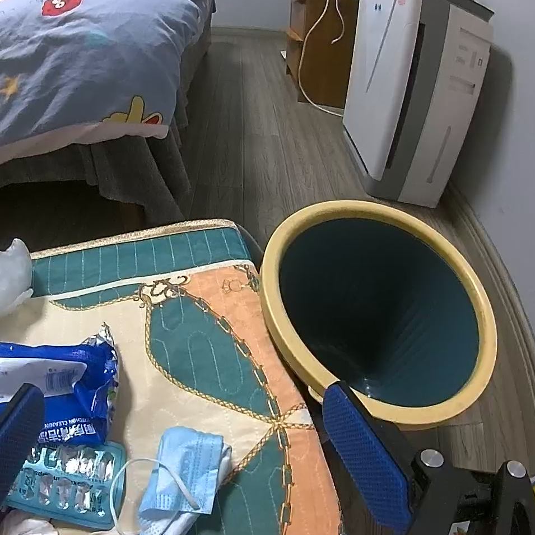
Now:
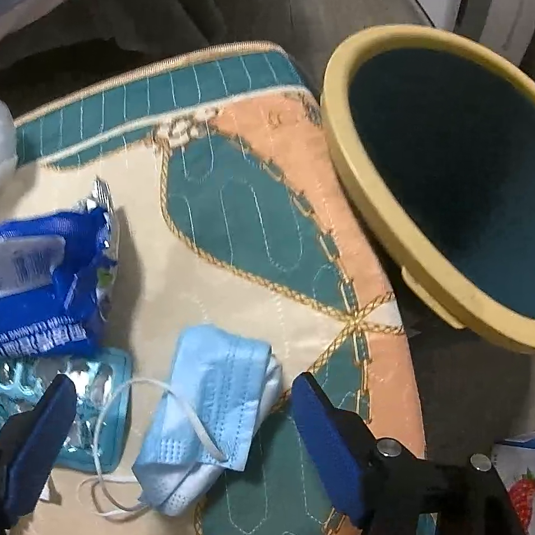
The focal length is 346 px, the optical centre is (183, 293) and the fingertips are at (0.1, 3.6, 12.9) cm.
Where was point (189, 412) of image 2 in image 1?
[174, 476]
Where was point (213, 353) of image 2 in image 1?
[188, 441]
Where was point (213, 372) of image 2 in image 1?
[188, 453]
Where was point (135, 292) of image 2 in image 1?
[128, 405]
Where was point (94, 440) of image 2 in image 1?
[99, 505]
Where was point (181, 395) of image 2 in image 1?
[168, 467]
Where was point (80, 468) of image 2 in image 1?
[86, 525]
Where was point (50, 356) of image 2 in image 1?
[67, 444]
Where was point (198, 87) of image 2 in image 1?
[172, 257]
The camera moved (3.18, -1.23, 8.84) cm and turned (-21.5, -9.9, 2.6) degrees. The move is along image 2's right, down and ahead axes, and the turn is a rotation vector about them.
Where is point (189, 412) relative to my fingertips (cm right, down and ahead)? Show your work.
In image 1: (174, 476)
Lens distortion: too large to triangulate
Depth ≈ 13.2 cm
Right of the camera ≈ 0.2 cm
Down from the camera ≈ 4.8 cm
From the fingertips = (right, down, depth) − fingertips = (0.2, 4.8, 13.2) − (0.1, 3.6, 12.9) = (0.1, 1.2, 0.3) cm
If I closed now, would that point be between the fingertips? maybe
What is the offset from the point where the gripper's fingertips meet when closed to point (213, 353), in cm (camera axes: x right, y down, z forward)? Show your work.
In image 1: (188, 441)
Lens distortion: too large to triangulate
Depth ≈ 14.1 cm
Right of the camera = (x − centre x) × depth ÷ focal length = (213 − 183) × 14.1 ÷ 346 = 1.2 cm
Down from the camera = (y − centre y) × depth ÷ focal length = (353 − 293) × 14.1 ÷ 346 = 2.4 cm
From the fingertips = (right, down, depth) − fingertips = (1.2, 2.4, 14.1) − (0.1, 3.6, 12.9) = (1.1, -1.2, 1.2) cm
If I closed now, would that point be between the fingertips? maybe
